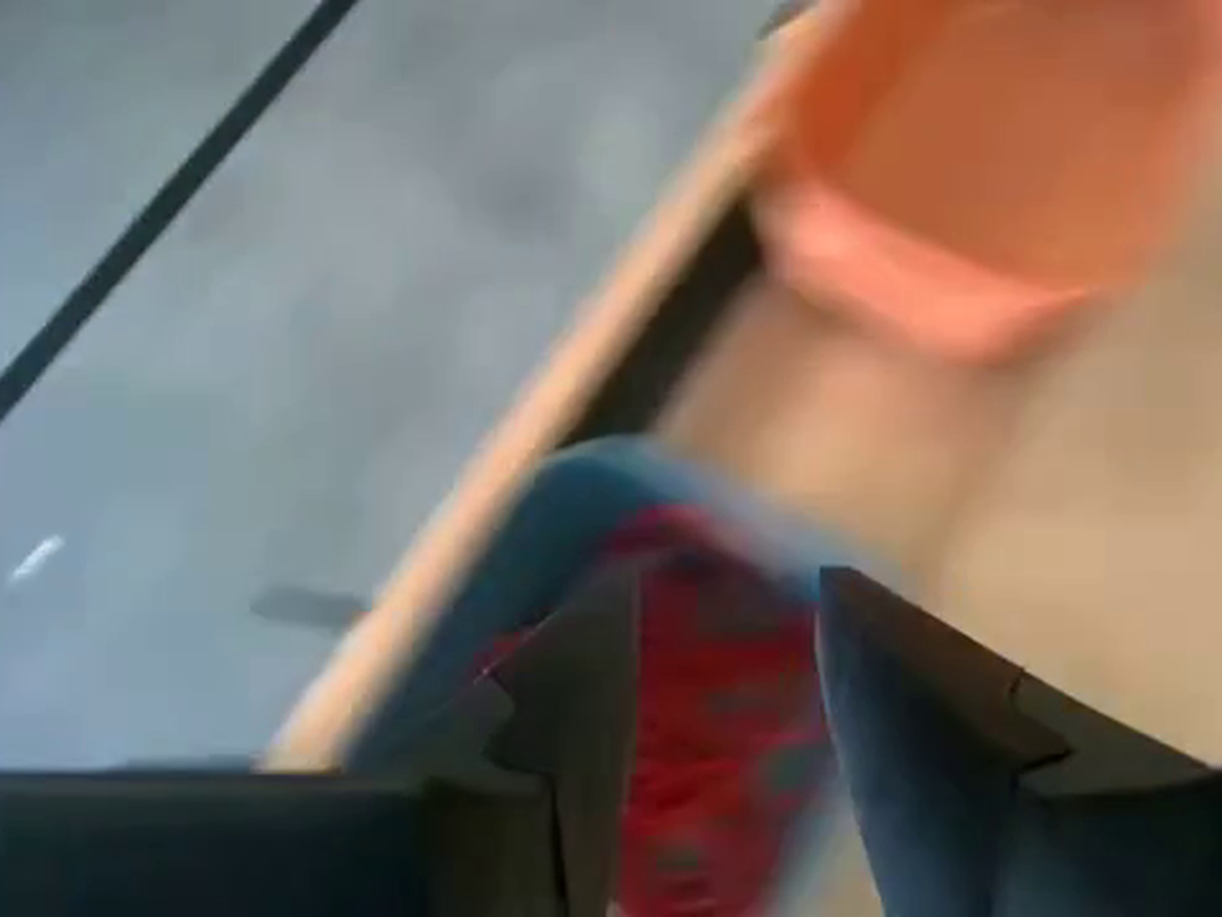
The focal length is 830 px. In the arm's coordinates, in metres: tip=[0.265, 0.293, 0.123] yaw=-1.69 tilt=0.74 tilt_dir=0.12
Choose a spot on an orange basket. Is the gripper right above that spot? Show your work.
Orange basket: at (999, 123)
Spot straight below the gripper: (797, 692)
Gap right in the image ≈ 0.075 m
Gap up in the image ≈ 0.178 m
Image right, in the arm's axes = (cos(yaw), sin(yaw)) = (cos(-1.69), sin(-1.69)) = (-0.119, -0.993)
Image up, in the arm's axes = (-sin(yaw), cos(yaw)) = (0.993, -0.119)
Move = gap right * image right + gap up * image up = 0.075 * (-0.119, -0.993) + 0.178 * (0.993, -0.119) = (0.168, -0.096) m
Goal = tip + move = (0.265, 0.293) + (0.168, -0.096) = (0.433, 0.197) m
Distance to move = sqrt(0.168^2 + (-0.096)^2) = 0.193 m
Lined up (within 0.02 m)? 0.193 >= 0.02, so no
